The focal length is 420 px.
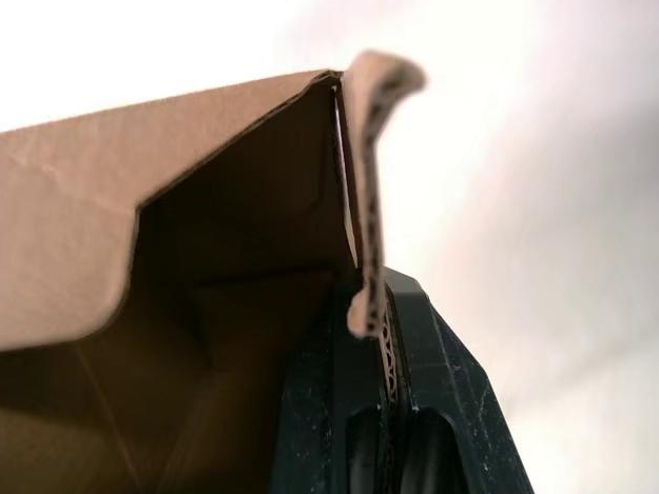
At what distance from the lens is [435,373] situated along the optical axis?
0.205 feet

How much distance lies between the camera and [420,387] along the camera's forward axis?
60 mm

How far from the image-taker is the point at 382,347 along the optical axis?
68 millimetres

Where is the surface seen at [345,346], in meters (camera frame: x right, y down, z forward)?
(0.002, 0.016, 0.067)

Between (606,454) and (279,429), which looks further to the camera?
(606,454)

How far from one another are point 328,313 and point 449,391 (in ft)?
0.081

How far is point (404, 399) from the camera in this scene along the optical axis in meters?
0.060

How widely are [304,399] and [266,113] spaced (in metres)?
0.042

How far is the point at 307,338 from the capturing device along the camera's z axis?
0.071 metres

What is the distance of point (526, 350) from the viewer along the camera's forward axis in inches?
7.43

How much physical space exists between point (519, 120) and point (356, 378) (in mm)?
194

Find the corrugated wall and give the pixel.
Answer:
[368, 259]

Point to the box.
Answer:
(202, 313)

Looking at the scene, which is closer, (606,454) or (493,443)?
(493,443)

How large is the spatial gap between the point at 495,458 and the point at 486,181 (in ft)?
0.558

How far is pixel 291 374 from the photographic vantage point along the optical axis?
6.5 centimetres

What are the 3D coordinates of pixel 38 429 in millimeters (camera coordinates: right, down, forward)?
(-61, 38, 86)

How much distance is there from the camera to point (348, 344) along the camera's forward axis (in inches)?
2.65
